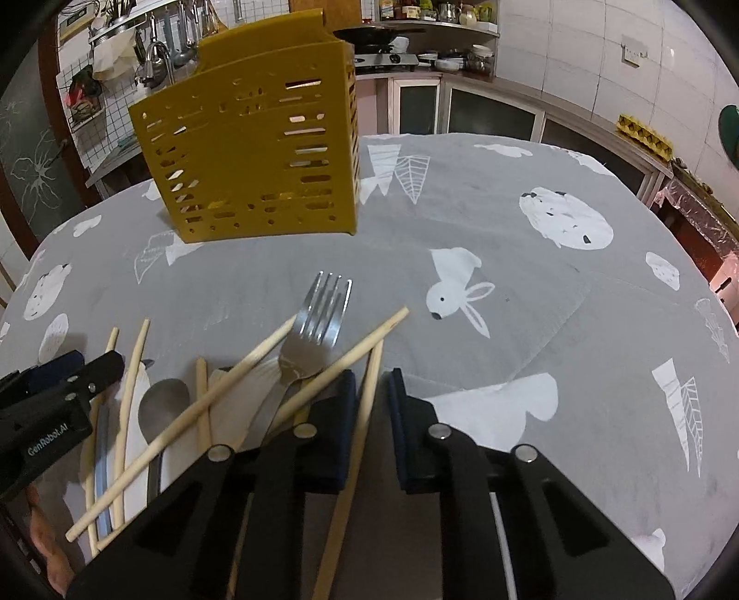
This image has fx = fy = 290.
Operator: Tell me how far into the scene pixel [215, 164] sits, measured from the camera. Use cm.
Robot: 14.9 cm
Operator: Could you work out the distance between pixel [136, 229] and pixel [165, 399], in cm?
Robot: 21.2 cm
Operator: Check: pixel [231, 157] nearer than 9.4 cm to camera?
Robot: no
